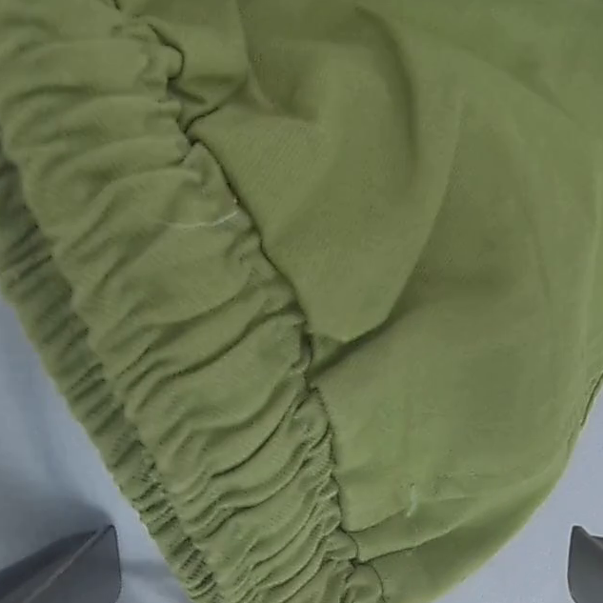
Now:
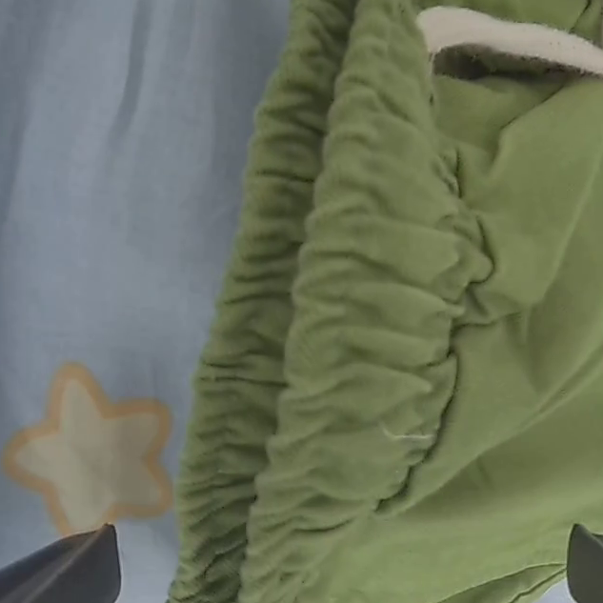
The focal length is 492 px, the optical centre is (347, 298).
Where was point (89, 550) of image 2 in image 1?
on the gripper
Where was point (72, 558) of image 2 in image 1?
on the gripper
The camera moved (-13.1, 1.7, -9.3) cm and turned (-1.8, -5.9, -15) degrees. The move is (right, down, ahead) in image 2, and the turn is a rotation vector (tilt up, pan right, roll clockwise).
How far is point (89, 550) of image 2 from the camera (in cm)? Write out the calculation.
Match in image 1: it moves with the camera, so can't triangulate
Estimated depth: about 7.6 cm
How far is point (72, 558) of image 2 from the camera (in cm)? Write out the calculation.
Match in image 1: it moves with the camera, so can't triangulate
Estimated depth: about 7.0 cm
